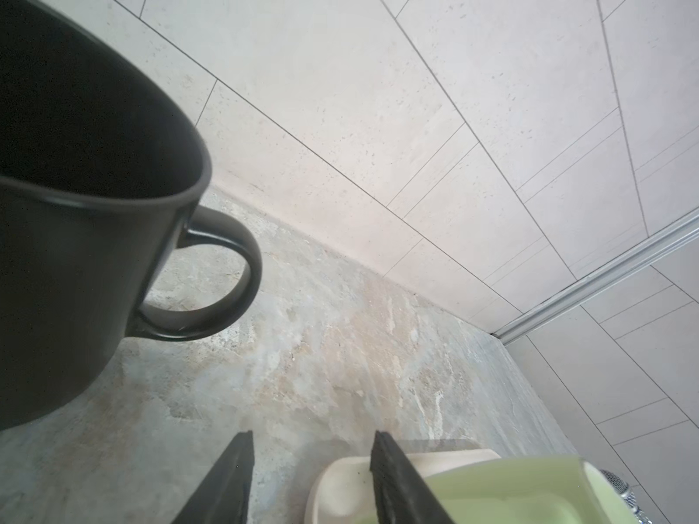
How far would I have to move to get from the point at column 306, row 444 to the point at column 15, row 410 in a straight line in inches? 5.0 inches
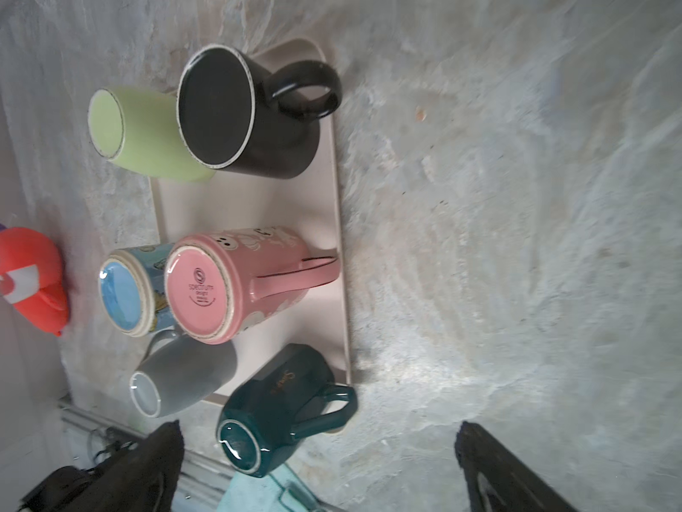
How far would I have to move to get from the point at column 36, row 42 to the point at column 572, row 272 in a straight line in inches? 32.0 inches
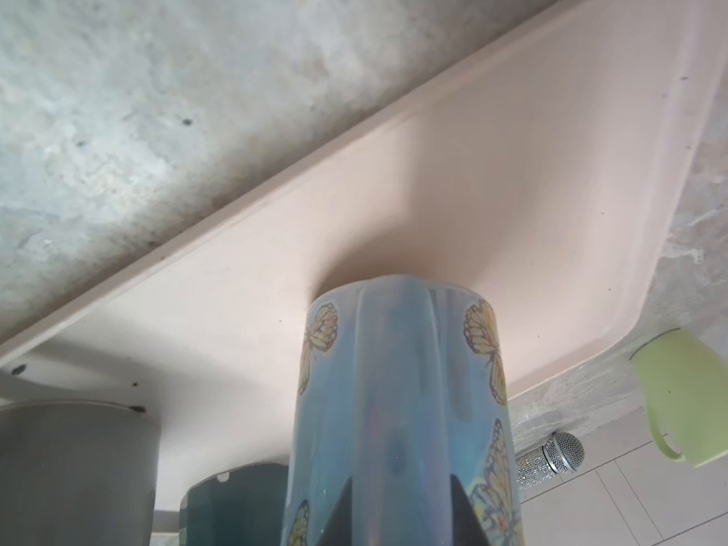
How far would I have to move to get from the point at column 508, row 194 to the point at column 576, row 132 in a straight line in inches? 1.2 inches
